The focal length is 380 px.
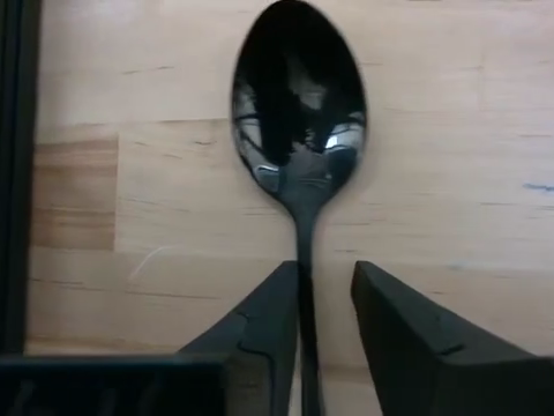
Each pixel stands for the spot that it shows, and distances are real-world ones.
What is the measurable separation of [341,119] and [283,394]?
0.069m

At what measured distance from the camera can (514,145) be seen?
10.0cm

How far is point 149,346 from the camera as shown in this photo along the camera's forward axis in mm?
123

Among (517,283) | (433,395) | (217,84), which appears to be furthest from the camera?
(217,84)

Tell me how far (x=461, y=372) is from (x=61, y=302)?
0.127 metres

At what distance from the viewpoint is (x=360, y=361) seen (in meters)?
0.108

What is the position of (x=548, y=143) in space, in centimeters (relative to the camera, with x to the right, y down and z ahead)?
(7.4, -1.8, 9.8)

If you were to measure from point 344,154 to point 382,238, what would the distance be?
0.027 m

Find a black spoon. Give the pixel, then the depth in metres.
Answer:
[300,132], 0.103 metres

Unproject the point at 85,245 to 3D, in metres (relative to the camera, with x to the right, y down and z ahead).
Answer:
(-0.064, 0.013, 0.129)

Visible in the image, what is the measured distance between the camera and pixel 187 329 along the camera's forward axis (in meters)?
0.120

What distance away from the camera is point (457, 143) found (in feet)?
0.339

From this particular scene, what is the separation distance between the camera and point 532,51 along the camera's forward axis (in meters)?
0.100

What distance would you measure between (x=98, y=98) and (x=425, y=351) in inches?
4.91

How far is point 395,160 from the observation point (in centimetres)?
10.7

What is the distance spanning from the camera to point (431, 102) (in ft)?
0.345

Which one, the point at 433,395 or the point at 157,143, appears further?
the point at 157,143
